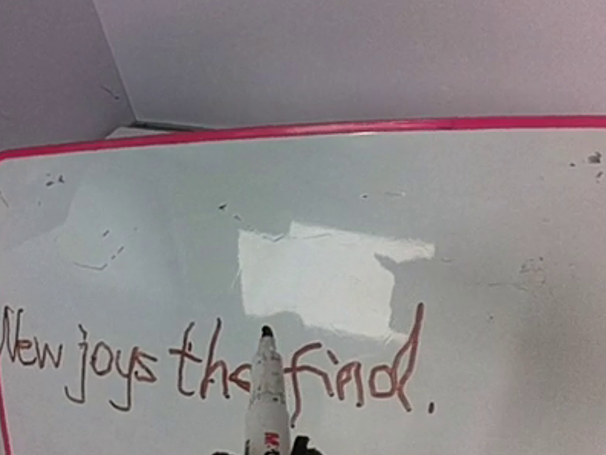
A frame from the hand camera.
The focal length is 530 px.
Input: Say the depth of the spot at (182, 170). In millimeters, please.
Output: Around 270 mm.
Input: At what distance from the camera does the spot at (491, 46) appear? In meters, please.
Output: The camera is 0.572 m from the spot at (491, 46).
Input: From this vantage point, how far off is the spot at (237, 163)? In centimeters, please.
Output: It's about 26.1 cm away.
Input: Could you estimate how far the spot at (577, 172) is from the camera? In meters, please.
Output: I'd say 0.214 m.
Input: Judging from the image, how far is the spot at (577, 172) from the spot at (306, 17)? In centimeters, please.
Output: It comes to 53.9 cm.
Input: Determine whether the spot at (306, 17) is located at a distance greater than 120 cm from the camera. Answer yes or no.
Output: no
